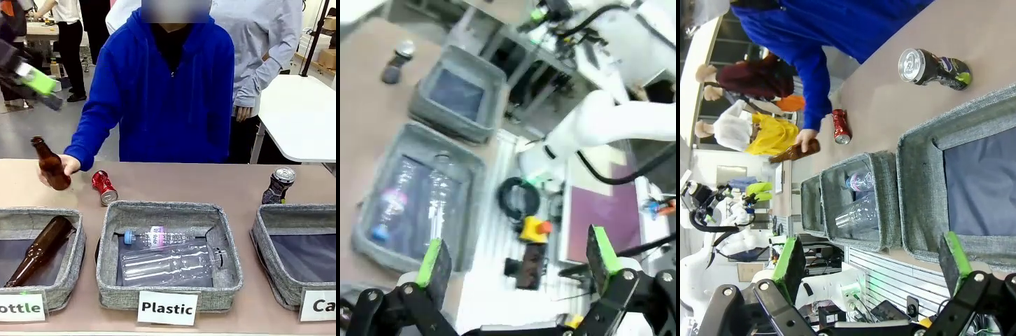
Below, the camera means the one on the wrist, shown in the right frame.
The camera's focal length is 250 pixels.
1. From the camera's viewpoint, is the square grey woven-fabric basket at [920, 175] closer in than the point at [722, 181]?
yes
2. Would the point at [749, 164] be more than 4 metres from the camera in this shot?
yes
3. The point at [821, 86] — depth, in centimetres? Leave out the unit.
81.8
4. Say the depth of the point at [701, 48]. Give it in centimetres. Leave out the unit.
418.0
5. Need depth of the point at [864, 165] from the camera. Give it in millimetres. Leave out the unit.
661
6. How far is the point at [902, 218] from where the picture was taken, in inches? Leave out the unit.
17.3
